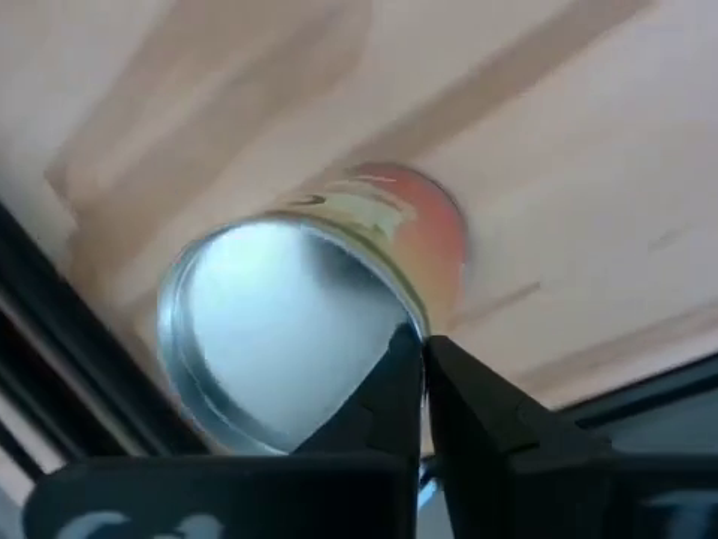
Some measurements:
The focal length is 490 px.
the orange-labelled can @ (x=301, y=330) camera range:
12.8 cm.
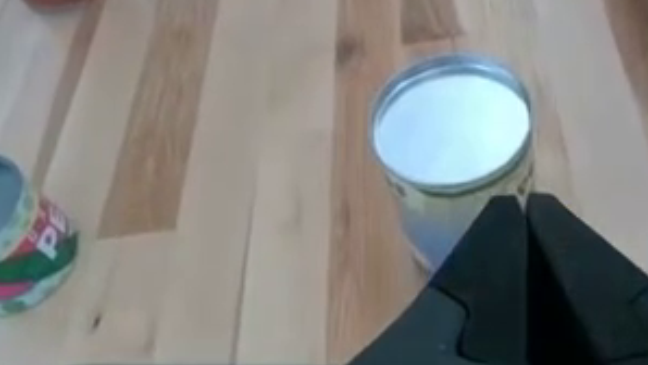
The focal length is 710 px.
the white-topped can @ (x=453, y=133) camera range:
28.3 cm.
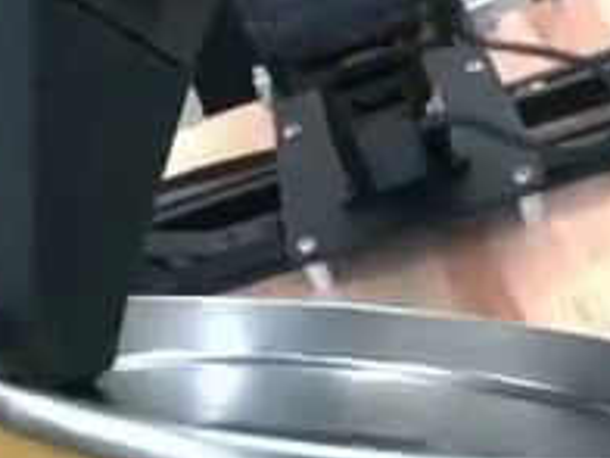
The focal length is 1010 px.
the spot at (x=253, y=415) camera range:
10.1 cm.
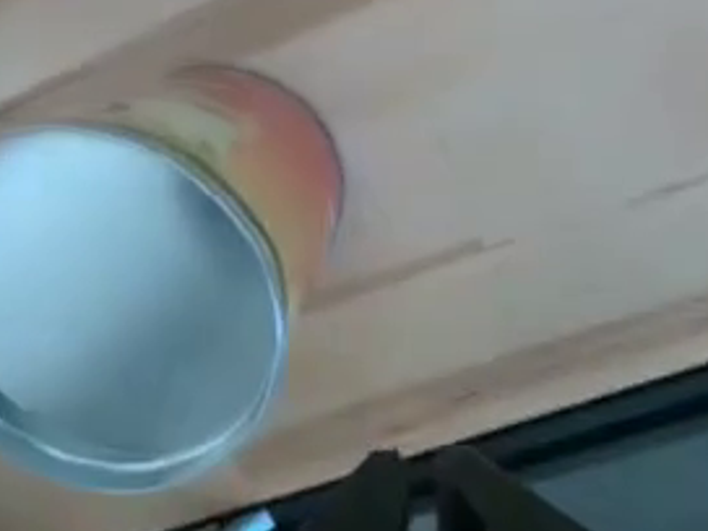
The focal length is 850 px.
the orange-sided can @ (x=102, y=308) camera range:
14.7 cm.
